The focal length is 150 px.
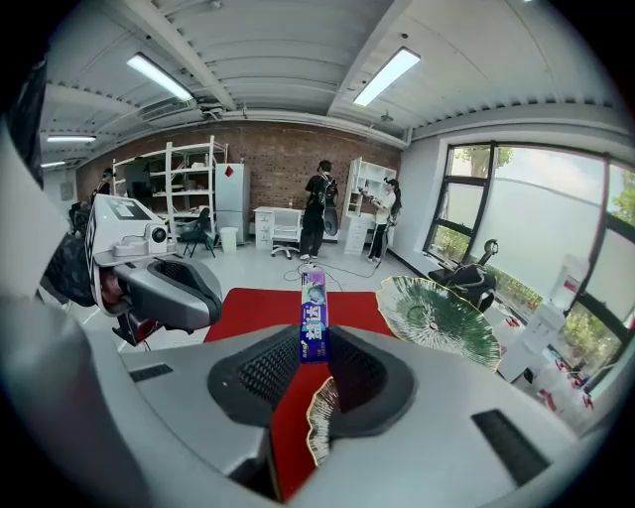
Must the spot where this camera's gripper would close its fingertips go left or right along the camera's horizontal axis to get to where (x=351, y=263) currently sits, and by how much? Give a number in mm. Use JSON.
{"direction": "right", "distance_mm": 669}

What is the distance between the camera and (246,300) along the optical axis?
49.0cm

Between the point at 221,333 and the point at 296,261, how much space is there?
217.0 cm

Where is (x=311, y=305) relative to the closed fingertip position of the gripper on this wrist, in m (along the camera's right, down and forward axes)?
(0.003, -0.011, 0.009)

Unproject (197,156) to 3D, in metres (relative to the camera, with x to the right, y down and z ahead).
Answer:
(-2.540, -2.059, 2.402)

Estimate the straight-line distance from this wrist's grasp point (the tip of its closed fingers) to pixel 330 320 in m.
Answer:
0.400

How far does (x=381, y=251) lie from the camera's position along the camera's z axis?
283.6cm

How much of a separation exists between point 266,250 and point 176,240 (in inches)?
76.51

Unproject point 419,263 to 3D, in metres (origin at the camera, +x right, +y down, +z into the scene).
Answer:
(2.008, 0.227, 2.580)

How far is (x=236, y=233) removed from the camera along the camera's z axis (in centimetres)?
265.9

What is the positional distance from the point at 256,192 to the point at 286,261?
1.687m

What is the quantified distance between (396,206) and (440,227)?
1.022 m

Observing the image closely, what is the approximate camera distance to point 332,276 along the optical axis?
7.315ft

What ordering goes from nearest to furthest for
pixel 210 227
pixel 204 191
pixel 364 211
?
pixel 204 191, pixel 210 227, pixel 364 211

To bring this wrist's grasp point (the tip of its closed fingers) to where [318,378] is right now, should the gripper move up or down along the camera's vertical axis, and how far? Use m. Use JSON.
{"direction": "down", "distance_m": 0.242}

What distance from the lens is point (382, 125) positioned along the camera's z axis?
102.13 inches

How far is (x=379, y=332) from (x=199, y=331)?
1.434 metres

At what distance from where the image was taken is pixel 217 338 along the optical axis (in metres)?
0.330

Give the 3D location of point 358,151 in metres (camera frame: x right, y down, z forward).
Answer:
(0.945, -2.227, 2.895)

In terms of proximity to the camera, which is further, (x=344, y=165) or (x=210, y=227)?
(x=344, y=165)

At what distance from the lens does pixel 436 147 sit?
2014 millimetres

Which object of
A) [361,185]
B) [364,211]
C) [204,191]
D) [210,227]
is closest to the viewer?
[204,191]

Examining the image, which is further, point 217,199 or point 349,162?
point 349,162

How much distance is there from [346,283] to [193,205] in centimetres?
352.6

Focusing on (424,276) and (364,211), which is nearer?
(424,276)

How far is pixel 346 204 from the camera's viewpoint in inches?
123.69

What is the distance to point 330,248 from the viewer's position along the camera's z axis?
3294 mm
